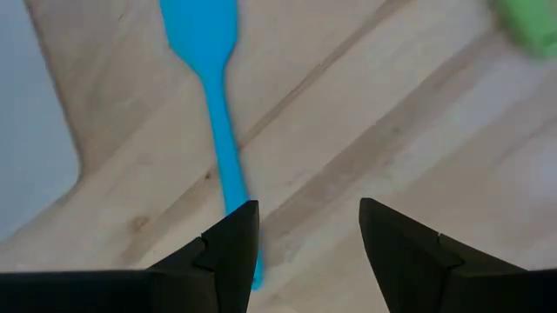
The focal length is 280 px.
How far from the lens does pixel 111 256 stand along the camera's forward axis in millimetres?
167

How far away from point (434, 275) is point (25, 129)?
188 mm

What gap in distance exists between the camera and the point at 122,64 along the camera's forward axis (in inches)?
5.62

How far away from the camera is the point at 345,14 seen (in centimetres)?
13.9

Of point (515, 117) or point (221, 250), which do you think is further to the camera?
point (515, 117)

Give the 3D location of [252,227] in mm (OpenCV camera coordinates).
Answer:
(-9, 22, 90)

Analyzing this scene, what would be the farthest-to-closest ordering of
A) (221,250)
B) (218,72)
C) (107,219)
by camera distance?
(107,219)
(218,72)
(221,250)

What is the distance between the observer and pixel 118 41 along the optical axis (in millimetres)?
140

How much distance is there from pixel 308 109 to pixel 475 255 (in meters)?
0.103

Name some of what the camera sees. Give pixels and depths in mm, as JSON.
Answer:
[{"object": "blue spatula", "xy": [213, 103], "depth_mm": 143}]

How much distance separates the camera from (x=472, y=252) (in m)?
0.064

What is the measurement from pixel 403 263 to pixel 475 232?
12.7 centimetres

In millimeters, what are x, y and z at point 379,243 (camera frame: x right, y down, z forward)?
(31, 26, 87)

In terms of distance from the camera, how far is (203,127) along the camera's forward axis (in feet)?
0.494

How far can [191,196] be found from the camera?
0.160 metres

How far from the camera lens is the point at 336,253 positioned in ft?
0.556

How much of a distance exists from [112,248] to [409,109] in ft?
0.613
